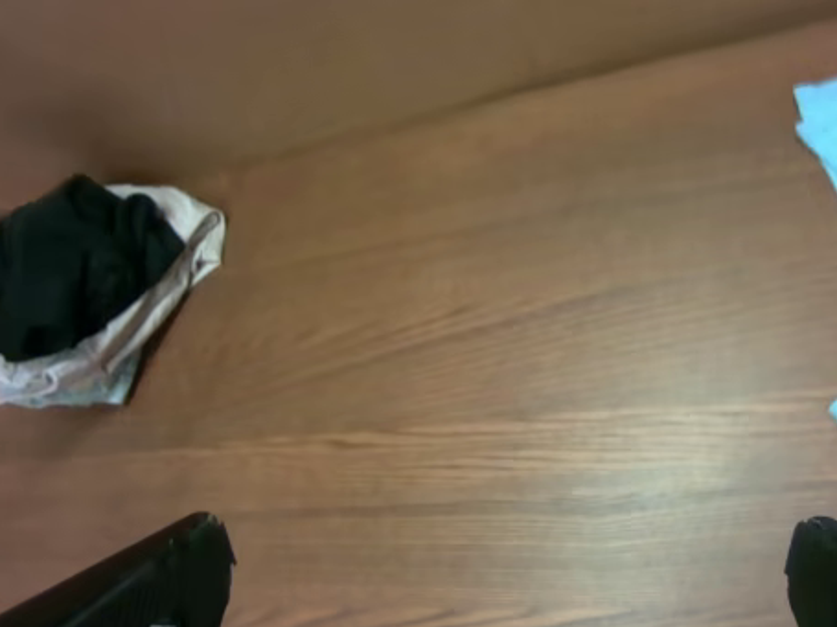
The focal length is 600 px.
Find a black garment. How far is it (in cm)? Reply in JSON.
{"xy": [81, 249], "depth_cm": 64.3}
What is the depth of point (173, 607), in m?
0.080
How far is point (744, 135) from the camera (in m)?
0.583
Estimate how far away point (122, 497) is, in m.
0.672
